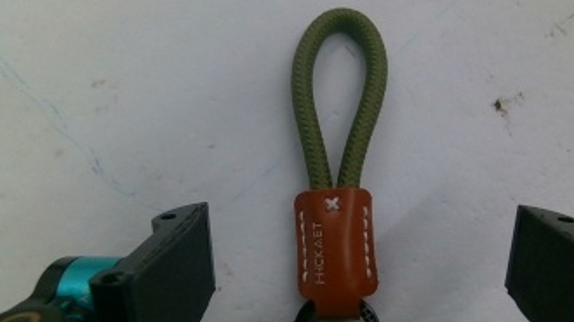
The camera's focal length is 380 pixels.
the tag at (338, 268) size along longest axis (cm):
3.8
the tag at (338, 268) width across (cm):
2.3
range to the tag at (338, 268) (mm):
111
